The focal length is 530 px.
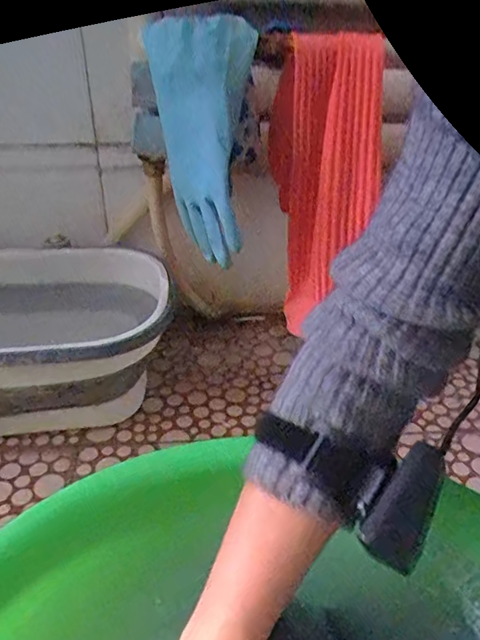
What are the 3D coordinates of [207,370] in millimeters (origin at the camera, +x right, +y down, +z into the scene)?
(-50, 77, 810)

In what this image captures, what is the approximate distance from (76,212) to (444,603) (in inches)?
26.54

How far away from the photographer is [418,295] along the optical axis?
0.282 meters

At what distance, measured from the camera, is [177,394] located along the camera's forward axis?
0.756m

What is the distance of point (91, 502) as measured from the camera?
398 mm

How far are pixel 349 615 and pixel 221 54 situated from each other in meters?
0.483

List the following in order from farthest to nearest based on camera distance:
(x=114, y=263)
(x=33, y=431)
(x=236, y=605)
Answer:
(x=114, y=263) → (x=33, y=431) → (x=236, y=605)

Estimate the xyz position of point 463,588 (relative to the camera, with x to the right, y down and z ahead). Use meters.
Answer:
(0.158, 0.189, 0.373)

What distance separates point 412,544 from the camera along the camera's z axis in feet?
1.012

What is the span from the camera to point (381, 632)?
13.99 inches

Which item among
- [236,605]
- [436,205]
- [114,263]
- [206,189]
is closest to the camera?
[436,205]

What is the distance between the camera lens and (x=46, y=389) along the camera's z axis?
1.970ft

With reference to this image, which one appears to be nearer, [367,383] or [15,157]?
[367,383]

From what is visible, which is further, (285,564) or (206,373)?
(206,373)

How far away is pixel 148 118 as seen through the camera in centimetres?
65.6

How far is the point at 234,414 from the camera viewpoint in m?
0.720

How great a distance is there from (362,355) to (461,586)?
0.200 meters

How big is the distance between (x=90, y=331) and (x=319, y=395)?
1.597 ft

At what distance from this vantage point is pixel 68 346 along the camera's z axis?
1.864 feet

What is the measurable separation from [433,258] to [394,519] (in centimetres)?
15.1

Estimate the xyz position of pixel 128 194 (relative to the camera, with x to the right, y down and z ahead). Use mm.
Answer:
(-178, -201, 855)

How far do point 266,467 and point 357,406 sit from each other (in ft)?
0.214

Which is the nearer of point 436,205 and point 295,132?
point 436,205
